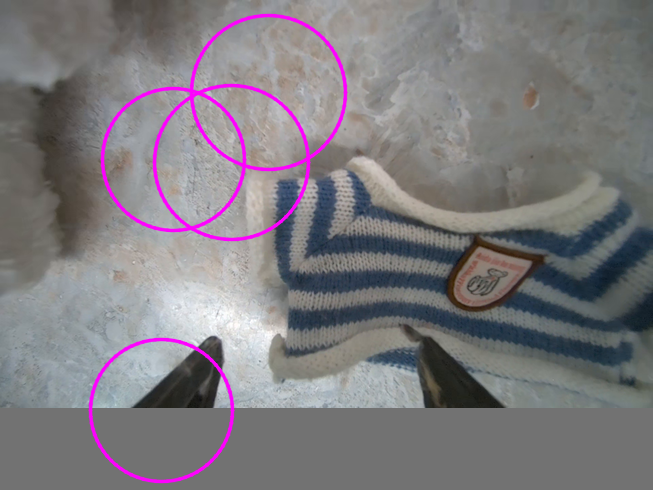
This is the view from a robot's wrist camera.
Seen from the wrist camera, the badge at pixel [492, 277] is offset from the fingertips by 3 inches right.
